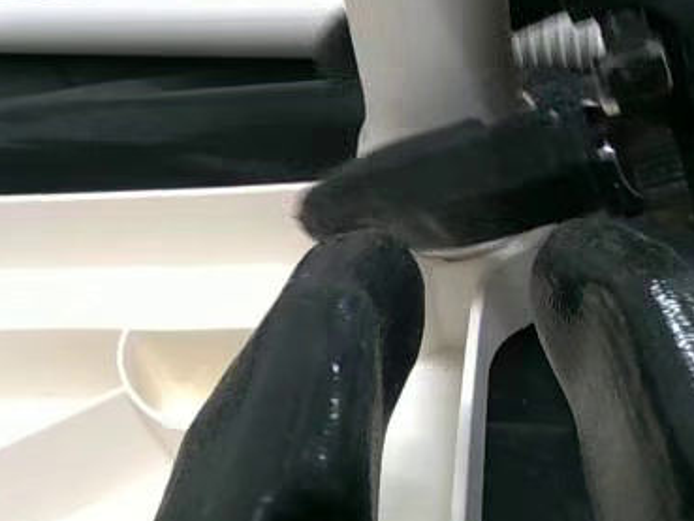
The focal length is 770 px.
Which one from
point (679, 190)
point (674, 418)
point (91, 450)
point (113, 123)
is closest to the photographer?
point (674, 418)

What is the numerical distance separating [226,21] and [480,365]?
0.239 metres

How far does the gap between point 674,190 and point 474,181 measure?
3.8cm

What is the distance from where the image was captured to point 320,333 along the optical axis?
0.229 ft

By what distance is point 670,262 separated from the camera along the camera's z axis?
7.4 centimetres

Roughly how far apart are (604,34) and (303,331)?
11.0 centimetres

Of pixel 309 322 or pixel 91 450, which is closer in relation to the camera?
pixel 309 322

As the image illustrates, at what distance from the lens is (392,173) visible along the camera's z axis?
0.156 metres

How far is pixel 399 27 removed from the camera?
0.545 feet

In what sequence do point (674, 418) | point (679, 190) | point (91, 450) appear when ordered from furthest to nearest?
point (91, 450), point (679, 190), point (674, 418)

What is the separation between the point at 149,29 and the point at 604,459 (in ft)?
1.128

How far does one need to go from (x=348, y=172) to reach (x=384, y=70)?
28 millimetres

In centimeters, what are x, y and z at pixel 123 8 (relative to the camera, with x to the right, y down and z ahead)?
(-10.9, -12.4, 37.4)

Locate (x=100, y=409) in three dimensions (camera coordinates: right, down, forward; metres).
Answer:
(-0.064, 0.039, 0.208)

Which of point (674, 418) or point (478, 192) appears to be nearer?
point (674, 418)

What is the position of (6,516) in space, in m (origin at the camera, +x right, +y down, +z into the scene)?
(-0.086, 0.065, 0.204)

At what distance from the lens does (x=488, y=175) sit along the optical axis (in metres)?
0.145

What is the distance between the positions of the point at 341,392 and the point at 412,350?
0.104 feet

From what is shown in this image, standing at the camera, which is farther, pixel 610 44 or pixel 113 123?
pixel 113 123

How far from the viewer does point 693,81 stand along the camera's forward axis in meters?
0.140

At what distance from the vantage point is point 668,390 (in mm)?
61

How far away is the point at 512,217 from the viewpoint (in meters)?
0.148

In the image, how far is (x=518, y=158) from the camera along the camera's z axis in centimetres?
14.1
